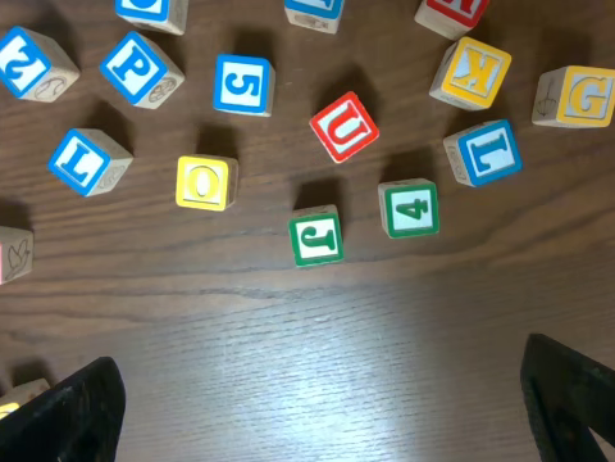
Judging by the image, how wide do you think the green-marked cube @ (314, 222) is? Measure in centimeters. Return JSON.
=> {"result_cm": 2.9}
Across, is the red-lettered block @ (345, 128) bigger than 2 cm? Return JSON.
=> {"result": true}
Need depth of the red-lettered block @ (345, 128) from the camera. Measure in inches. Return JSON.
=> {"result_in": 9.3}
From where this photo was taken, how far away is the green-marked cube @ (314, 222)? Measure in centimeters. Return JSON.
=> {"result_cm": 24.8}
